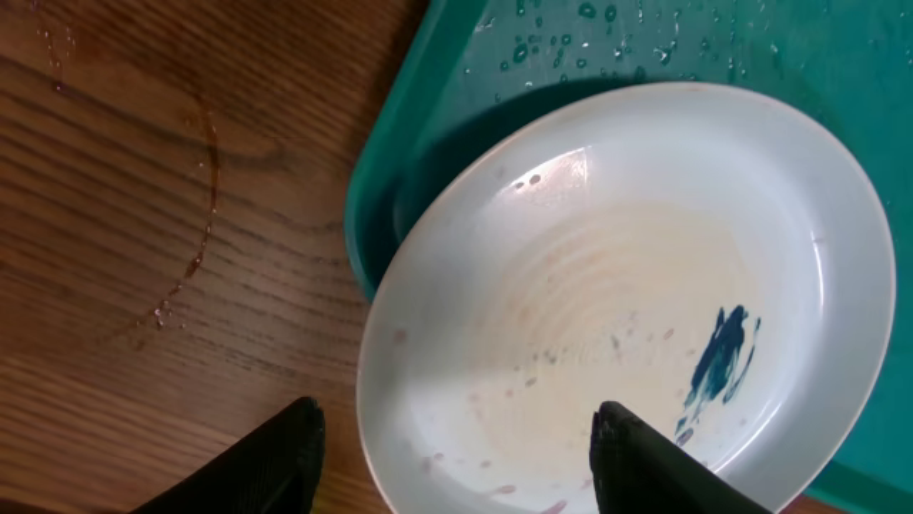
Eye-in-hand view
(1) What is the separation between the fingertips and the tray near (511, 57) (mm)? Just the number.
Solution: 103
